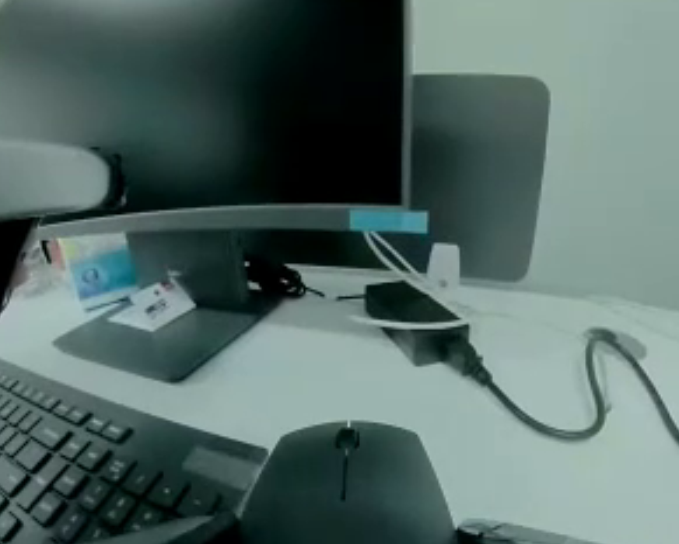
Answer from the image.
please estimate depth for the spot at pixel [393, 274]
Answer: 0.465 meters.
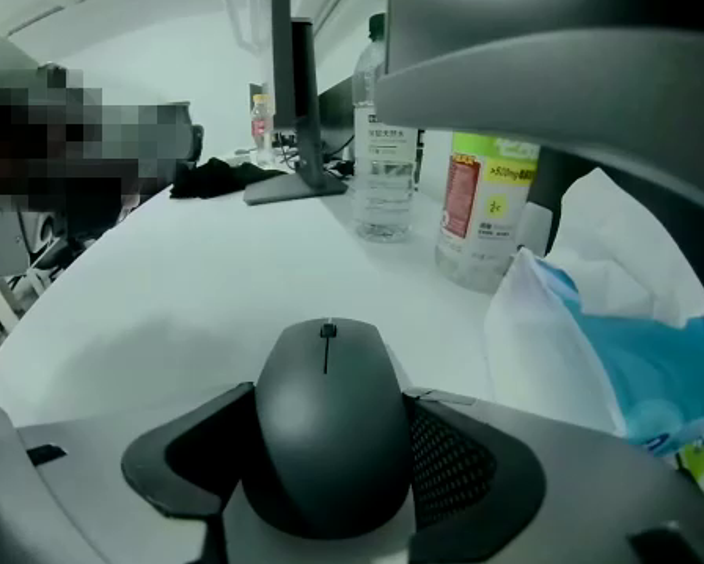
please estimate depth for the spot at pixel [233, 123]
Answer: 2.140 meters.
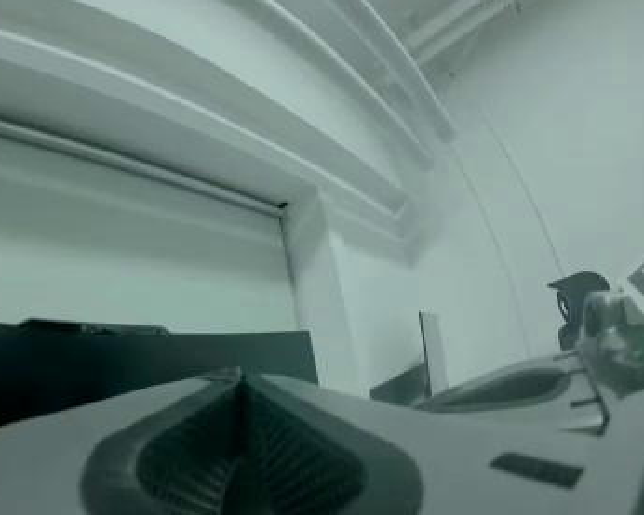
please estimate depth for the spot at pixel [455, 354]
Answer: 1.678 meters.
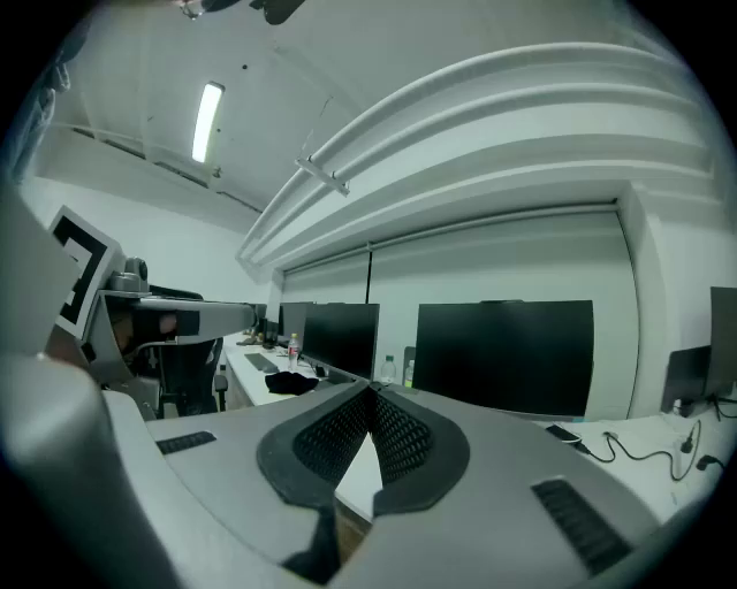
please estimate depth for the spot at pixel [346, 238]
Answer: 1.394 meters.
